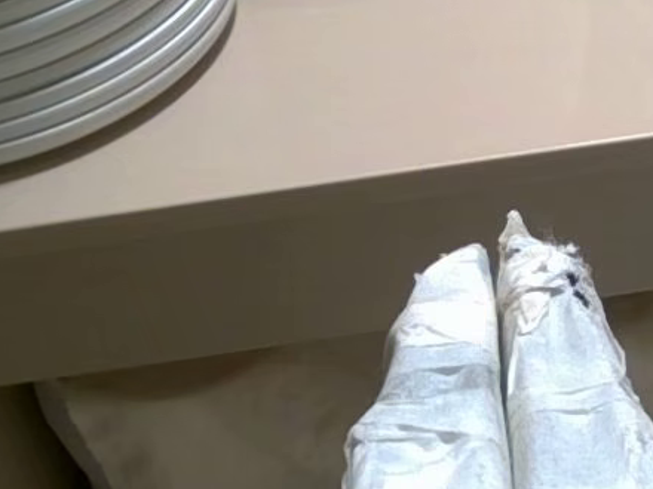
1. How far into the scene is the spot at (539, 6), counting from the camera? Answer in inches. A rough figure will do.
Roughly 18 in.
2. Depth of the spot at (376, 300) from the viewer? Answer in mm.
Roughly 433 mm from the viewpoint.
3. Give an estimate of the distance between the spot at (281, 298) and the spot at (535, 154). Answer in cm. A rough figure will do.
Close to 13 cm.
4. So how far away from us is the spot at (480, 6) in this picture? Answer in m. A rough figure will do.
0.46 m from the camera.
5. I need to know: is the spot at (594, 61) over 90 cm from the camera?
no
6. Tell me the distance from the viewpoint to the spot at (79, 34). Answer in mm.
That's 388 mm.
